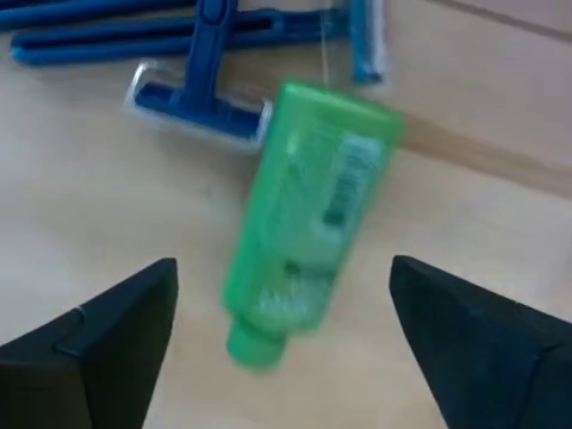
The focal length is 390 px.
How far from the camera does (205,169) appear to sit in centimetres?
14.6

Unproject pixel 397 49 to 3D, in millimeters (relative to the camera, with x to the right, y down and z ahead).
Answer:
(36, -54, 131)

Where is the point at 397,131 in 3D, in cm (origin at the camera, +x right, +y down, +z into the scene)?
(3.3, -2.5, 11.8)

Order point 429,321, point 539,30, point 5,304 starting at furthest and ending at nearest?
point 5,304
point 539,30
point 429,321

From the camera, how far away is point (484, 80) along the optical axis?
133mm

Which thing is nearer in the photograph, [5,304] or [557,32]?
[557,32]

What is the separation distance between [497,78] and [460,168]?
1.25 inches

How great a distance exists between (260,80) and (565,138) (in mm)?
107

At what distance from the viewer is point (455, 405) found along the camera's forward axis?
0.083m

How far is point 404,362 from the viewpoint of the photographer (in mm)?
177

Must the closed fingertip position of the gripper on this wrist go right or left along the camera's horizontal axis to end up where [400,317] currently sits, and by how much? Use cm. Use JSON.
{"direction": "right", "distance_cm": 2.7}

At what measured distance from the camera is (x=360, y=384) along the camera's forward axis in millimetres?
182

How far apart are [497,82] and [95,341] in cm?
14.0

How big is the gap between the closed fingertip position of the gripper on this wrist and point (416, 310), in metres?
0.032

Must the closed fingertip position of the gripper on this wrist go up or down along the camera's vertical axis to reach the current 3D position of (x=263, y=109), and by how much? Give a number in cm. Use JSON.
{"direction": "up", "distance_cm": 5.3}

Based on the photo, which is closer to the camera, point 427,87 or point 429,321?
point 429,321

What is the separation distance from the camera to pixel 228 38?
0.392 feet

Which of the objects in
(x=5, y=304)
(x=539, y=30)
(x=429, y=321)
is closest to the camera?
(x=429, y=321)

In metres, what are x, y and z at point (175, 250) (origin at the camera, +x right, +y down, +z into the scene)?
(-0.046, 0.015, 0.159)

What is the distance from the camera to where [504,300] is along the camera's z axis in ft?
0.264

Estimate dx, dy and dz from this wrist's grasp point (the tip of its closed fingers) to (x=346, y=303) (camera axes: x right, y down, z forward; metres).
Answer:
(0.022, 0.019, 0.057)

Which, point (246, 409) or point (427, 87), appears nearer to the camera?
point (427, 87)

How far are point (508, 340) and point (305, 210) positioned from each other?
0.066 meters

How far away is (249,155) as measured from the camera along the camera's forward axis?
14.4cm

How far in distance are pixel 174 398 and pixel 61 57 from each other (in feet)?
0.521

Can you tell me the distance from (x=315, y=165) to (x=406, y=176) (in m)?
0.046

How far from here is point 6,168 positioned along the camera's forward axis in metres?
0.148
